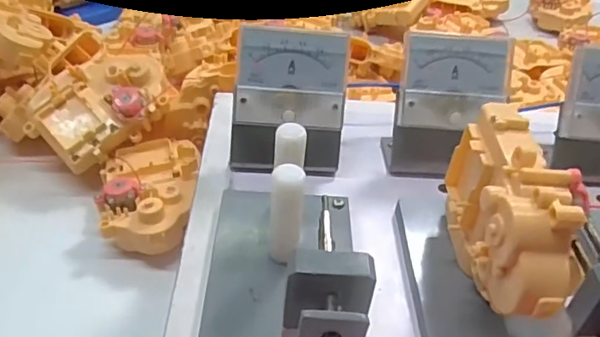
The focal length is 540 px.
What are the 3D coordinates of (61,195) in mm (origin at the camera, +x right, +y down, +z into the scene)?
(-175, 19, 396)

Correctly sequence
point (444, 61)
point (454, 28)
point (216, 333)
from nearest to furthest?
point (216, 333)
point (444, 61)
point (454, 28)

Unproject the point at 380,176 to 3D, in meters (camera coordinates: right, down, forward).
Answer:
(0.050, 0.005, 0.333)

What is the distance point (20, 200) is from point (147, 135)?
0.101 m

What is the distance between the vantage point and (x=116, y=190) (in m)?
0.350

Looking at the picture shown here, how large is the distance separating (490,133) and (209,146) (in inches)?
6.86

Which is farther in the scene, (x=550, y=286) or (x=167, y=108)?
(x=167, y=108)

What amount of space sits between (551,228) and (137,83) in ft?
1.006

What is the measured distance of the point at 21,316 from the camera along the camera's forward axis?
0.317 m

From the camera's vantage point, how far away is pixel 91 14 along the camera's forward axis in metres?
0.601

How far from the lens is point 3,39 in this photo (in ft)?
1.300

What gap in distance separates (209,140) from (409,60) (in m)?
0.134

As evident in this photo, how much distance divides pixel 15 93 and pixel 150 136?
0.111 metres

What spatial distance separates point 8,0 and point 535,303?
447 millimetres

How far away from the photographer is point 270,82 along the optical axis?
0.312 m

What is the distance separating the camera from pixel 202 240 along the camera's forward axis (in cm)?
28.0

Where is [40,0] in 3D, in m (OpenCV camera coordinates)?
(-0.240, -0.156, 0.502)

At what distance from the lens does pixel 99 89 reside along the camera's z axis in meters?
0.402

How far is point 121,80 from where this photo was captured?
0.397 meters

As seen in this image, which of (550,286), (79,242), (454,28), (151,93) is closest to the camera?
(550,286)

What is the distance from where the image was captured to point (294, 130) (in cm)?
26.1

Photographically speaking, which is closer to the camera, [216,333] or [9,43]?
[216,333]

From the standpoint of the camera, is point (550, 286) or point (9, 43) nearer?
point (550, 286)
